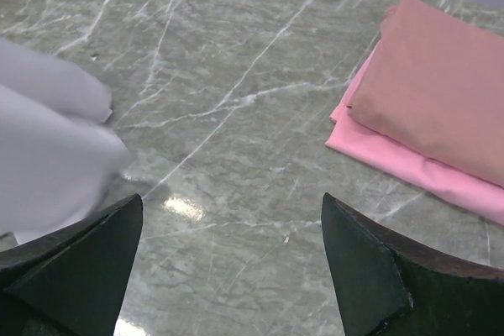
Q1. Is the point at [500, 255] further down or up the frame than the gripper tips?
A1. down

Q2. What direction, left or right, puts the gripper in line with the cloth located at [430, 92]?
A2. right

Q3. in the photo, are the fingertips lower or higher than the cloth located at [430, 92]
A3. lower

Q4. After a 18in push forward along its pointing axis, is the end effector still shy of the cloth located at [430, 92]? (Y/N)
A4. N

